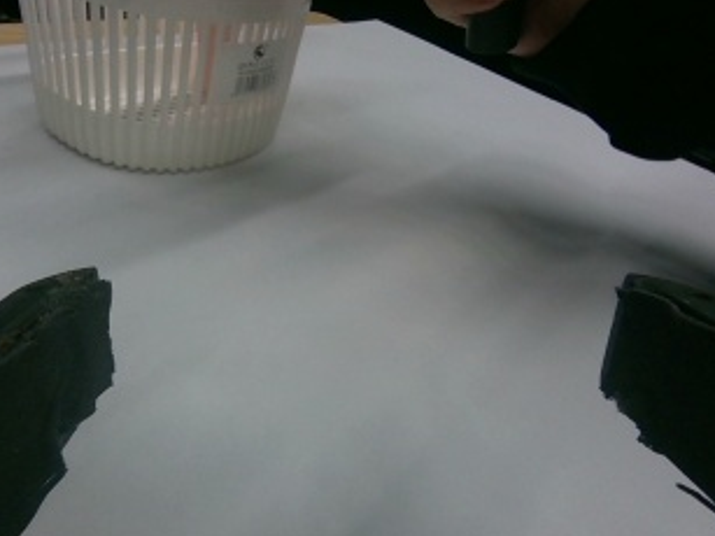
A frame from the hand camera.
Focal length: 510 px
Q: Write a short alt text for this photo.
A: White slatted basket before an open gripper
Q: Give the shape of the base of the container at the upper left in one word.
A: Round
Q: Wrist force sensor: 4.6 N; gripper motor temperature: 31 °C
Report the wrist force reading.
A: 4.6 N
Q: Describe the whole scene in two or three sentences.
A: A white plastic basket with vertical slots and a barcode label stands at the upper left on a pale surface. Two dark, ragged-edged gripper fingers reach in from the left and right sides with nothing between them. Part of a hand holding something dark is visible at the top right.
Q: Seen from the camera, which is farther off, pixel (369, 131) or pixel (401, 371)? Use a full sentence.
A: In this photo, of pixel (369, 131) and pixel (401, 371), the more distant one is pixel (369, 131).
